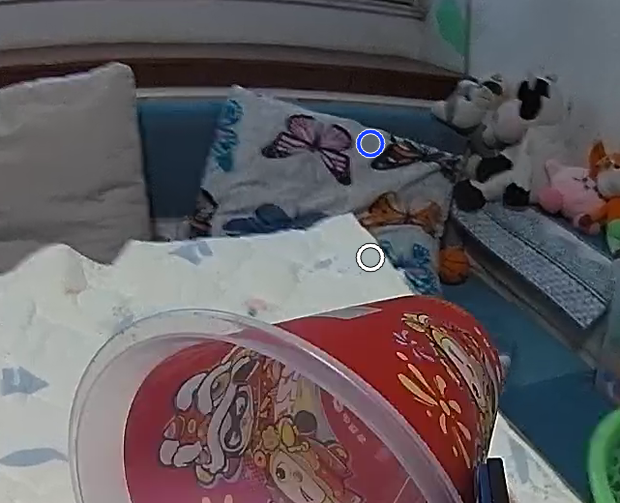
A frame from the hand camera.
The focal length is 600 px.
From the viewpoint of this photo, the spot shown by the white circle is 26.2 inches away.
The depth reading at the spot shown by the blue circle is 54.5 inches.
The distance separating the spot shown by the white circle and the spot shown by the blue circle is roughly 30.2 inches.
